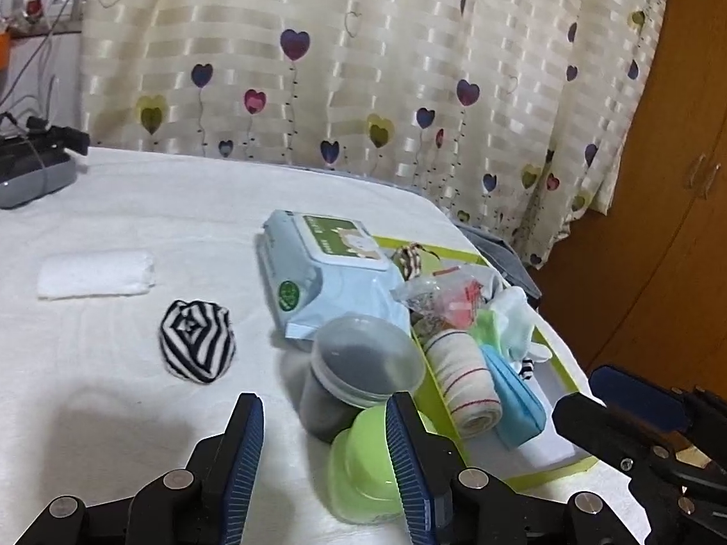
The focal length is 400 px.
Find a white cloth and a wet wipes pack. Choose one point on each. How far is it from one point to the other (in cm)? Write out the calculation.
White cloth: pixel (89, 272), depth ≈ 27.6 cm
Wet wipes pack: pixel (324, 269), depth ≈ 27.3 cm
Offset in the image plane ≈ 18.7 cm
Depth offset = 27.6 - 27.3 = 0.3 cm
Straight-line distance = √(offset in the image plane² + depth offset²) = √(18.7² + 0.3²) = 18.7 cm
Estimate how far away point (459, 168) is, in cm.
93.3
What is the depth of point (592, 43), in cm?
66.9
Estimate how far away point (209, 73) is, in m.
0.60
